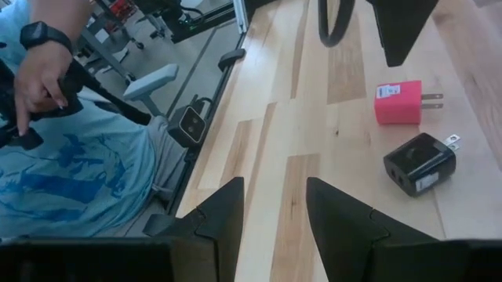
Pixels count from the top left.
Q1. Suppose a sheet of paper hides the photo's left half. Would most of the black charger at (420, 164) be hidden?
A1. No

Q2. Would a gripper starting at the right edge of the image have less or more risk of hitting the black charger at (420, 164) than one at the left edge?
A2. More

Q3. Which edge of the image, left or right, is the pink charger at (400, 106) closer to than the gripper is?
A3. Right

